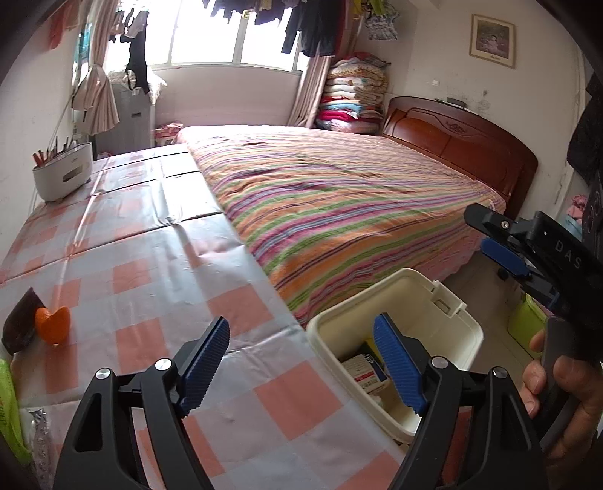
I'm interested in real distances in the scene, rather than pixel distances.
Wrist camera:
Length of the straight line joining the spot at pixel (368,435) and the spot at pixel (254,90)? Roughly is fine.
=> 3007 mm
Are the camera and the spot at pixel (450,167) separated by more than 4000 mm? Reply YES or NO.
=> NO
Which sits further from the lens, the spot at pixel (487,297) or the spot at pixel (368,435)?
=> the spot at pixel (487,297)
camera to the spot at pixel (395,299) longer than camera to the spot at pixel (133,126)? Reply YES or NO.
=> NO
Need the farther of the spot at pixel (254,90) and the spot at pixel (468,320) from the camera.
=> the spot at pixel (254,90)
